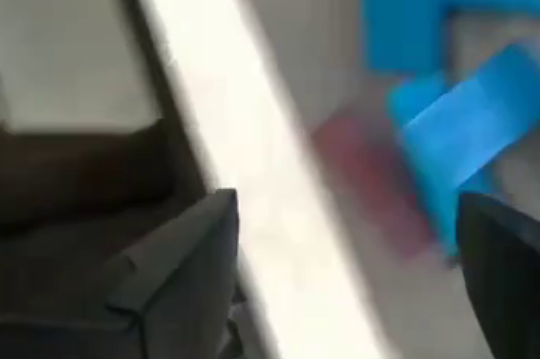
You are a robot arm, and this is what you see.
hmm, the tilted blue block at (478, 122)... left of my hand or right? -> I'd say right.
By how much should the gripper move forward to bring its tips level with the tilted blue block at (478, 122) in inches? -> 3.3 inches or so.
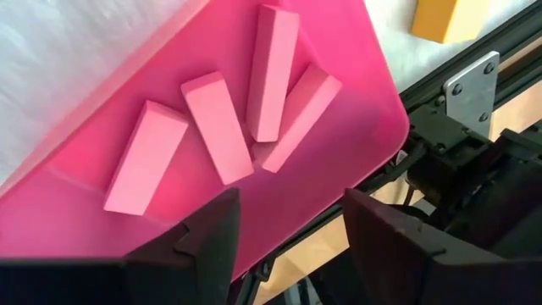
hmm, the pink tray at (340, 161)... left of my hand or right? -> I'd say right.
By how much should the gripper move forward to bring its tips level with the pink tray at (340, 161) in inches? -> 2.9 inches or so.
